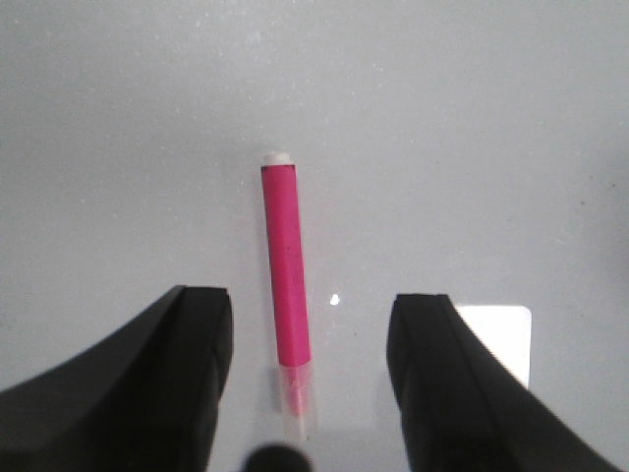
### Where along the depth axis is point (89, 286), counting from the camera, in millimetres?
225 millimetres

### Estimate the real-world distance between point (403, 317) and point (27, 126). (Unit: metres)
0.200 metres

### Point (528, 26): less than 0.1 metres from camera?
Nope

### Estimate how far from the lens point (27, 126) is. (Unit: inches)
8.7 inches

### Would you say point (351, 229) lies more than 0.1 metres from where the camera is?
Yep

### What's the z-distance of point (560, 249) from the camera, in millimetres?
236 millimetres

